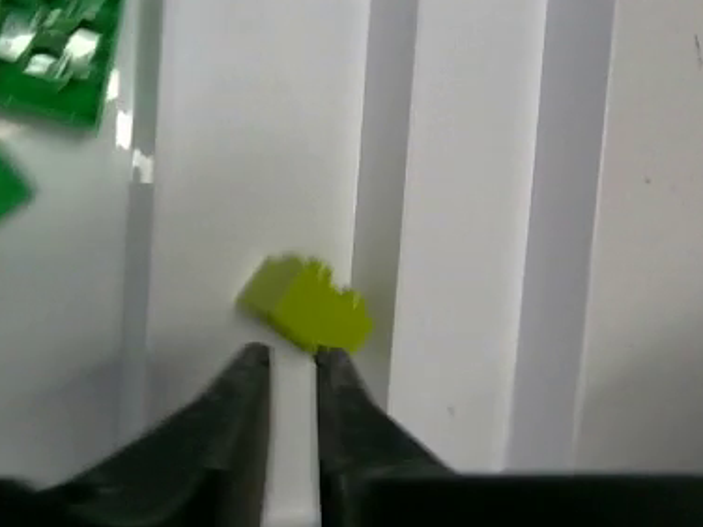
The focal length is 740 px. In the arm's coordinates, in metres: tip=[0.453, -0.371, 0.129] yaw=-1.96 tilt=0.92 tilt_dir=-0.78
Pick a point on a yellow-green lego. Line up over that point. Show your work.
Yellow-green lego: at (290, 292)
Where the gripper would land: (173, 316)
Offset right in the image: about 0.028 m
Offset up in the image: about 0.008 m
Image right, in the arm's axes = (cos(yaw), sin(yaw)) = (cos(-1.96), sin(-1.96)) = (-0.379, -0.925)
Image up, in the arm's axes = (-sin(yaw), cos(yaw)) = (0.925, -0.379)
Move = offset right * image right + offset up * image up = 0.028 * (-0.379, -0.925) + 0.008 * (0.925, -0.379) = (-0.003, -0.029) m
Target = tip + move = (0.453, -0.371) + (-0.003, -0.029) = (0.450, -0.400) m
Length of the move = sqrt((-0.003)^2 + (-0.029)^2) = 0.029 m
Already lined up (within 0.02 m)? 0.029 >= 0.02, so no
